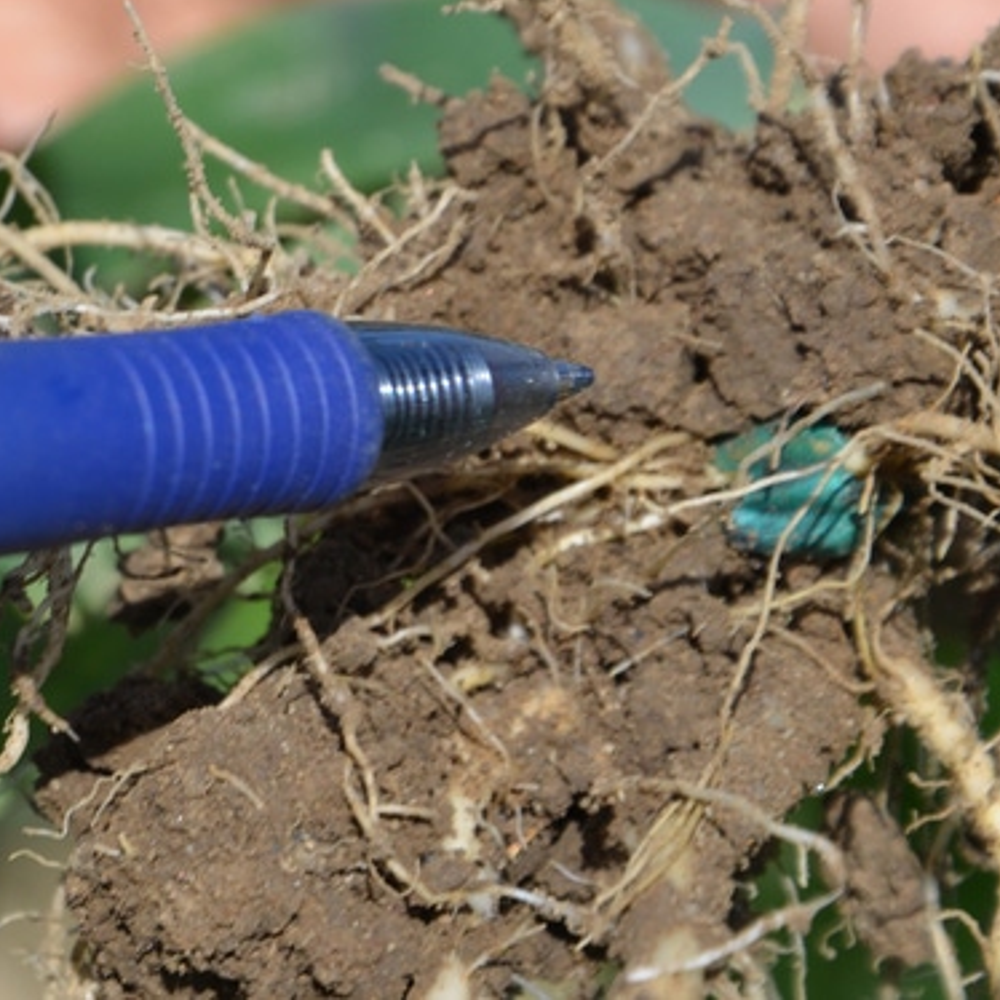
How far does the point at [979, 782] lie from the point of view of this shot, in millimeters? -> 162 mm
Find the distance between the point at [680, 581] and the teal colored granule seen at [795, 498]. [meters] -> 0.009 m
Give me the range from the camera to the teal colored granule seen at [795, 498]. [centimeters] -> 16.2 cm
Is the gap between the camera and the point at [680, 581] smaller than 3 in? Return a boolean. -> false
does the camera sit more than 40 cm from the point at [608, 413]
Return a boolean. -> false
